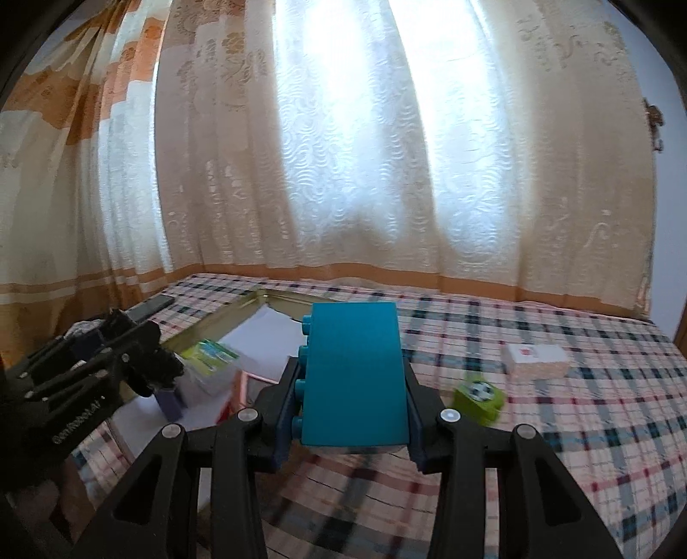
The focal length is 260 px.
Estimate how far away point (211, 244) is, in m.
0.61
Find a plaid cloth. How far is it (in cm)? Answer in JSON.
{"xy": [311, 519], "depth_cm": 13.2}
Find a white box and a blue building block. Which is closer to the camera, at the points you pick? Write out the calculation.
White box: at (526, 361), depth ≈ 23.0 cm
Blue building block: at (354, 398), depth ≈ 8.9 cm
Comparison: 8.9 < 23.0
Closer to the camera: blue building block
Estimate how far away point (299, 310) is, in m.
0.38
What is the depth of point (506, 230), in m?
0.36
